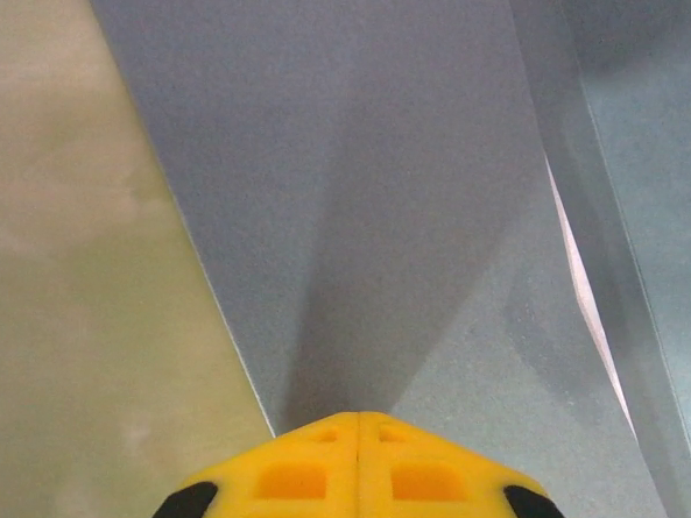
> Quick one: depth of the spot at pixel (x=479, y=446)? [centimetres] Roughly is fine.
The spot at pixel (x=479, y=446) is at a depth of 11 centimetres.
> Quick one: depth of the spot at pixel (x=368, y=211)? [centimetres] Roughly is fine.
The spot at pixel (x=368, y=211) is at a depth of 10 centimetres.
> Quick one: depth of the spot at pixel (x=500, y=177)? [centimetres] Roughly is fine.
The spot at pixel (x=500, y=177) is at a depth of 11 centimetres.
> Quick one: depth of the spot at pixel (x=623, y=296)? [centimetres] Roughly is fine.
The spot at pixel (x=623, y=296) is at a depth of 13 centimetres.
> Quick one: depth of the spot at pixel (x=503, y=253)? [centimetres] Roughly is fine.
The spot at pixel (x=503, y=253) is at a depth of 11 centimetres.
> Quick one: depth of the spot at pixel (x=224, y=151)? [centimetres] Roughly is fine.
The spot at pixel (x=224, y=151) is at a depth of 9 centimetres.
